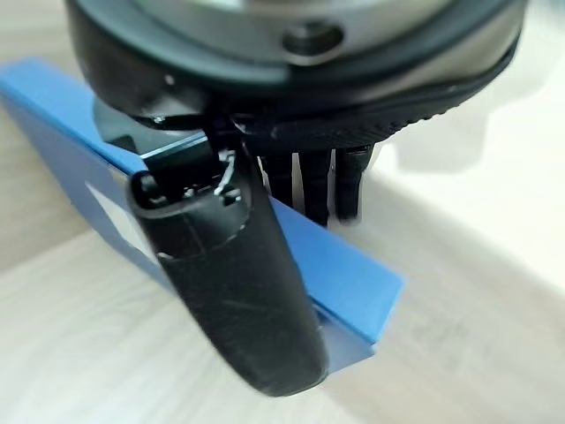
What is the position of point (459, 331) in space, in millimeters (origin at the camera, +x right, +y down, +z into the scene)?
(107, 67, 162)

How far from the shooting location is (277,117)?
5.3 centimetres

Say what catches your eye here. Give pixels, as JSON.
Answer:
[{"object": "blue folder", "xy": [345, 264]}]

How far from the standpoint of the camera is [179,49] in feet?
0.136

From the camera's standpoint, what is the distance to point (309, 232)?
103 mm

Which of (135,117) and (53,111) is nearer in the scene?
(135,117)

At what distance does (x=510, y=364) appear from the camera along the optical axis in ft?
0.512

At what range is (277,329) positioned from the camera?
0.073 meters

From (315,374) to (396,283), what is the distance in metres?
0.041

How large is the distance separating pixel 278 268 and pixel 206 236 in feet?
0.065

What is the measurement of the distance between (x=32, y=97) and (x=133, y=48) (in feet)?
0.449

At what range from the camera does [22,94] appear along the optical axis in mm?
128

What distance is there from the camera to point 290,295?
2.73 inches

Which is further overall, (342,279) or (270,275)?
(342,279)

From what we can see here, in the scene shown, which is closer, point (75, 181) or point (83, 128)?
point (83, 128)

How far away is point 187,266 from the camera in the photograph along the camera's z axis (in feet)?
0.192

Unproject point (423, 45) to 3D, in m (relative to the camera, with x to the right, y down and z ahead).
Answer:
(0.023, -0.028, 0.043)

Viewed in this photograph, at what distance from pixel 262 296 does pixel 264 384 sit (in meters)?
0.040
